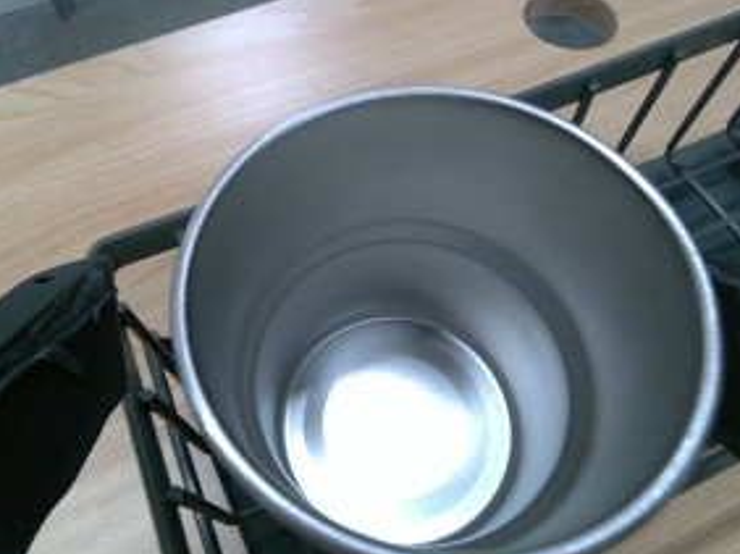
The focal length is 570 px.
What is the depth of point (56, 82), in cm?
29.1
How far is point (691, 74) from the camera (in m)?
0.277
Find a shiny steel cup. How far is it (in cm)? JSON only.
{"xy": [421, 366], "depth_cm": 13.1}
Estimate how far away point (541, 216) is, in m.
0.096
